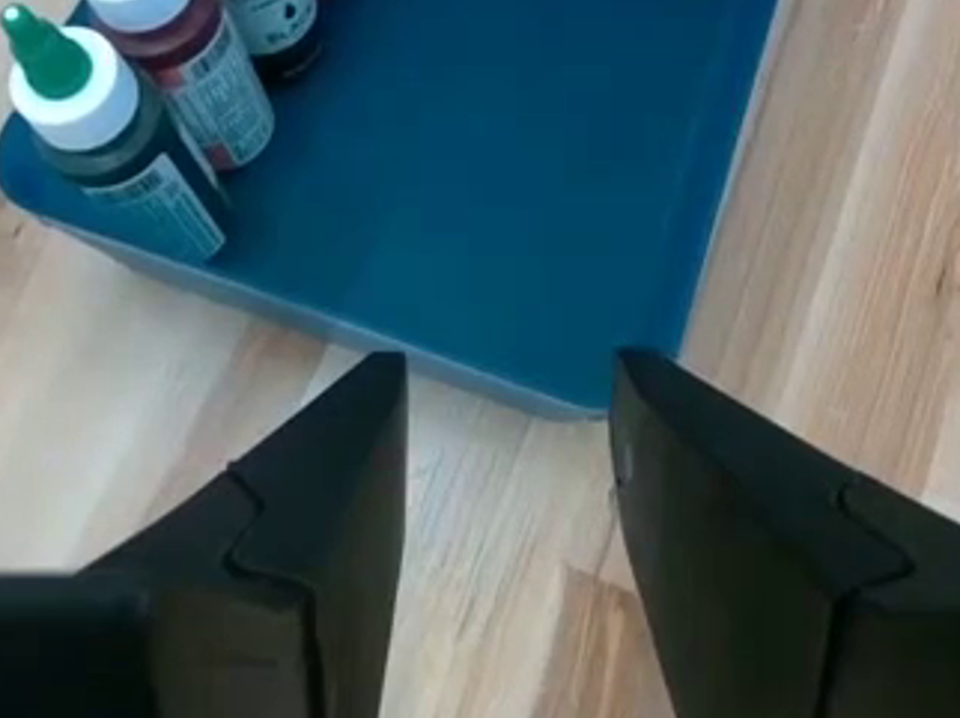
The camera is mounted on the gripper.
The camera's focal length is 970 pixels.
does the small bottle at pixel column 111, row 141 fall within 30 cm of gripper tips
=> yes
